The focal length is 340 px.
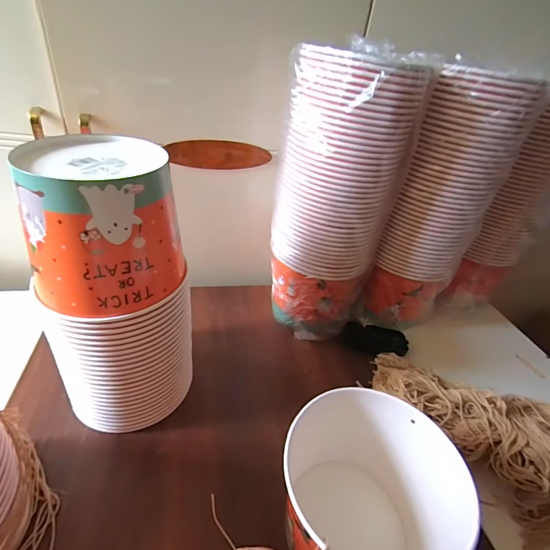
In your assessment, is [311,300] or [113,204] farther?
[311,300]

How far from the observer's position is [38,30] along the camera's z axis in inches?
17.97

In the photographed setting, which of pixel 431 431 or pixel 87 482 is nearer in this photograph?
pixel 431 431

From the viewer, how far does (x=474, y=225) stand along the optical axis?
52.2cm

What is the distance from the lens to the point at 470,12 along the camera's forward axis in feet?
3.136

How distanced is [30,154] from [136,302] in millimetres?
164

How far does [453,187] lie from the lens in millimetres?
475

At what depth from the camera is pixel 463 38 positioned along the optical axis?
3.252 ft

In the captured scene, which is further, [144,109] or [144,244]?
[144,109]

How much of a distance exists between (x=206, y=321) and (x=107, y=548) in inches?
13.16

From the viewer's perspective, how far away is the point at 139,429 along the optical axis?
428 millimetres

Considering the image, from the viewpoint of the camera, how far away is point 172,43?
0.614 metres

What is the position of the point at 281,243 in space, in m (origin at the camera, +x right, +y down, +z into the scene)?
(0.011, -0.052, 0.544)

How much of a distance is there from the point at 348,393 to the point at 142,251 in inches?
10.38

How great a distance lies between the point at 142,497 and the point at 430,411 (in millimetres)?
375

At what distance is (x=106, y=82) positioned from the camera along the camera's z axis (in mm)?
599

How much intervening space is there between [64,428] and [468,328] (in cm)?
72.6

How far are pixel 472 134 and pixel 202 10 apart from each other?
1.676 feet

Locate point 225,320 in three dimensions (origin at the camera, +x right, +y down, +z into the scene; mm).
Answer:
(-91, 84, 618)

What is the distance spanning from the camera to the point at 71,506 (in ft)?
1.172

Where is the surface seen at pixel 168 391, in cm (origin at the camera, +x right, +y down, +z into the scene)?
(-13.9, 15.2, 43.8)

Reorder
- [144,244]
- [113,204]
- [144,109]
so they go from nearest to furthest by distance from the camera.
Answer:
[113,204] < [144,244] < [144,109]

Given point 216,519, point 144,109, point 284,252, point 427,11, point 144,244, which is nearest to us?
point 144,244
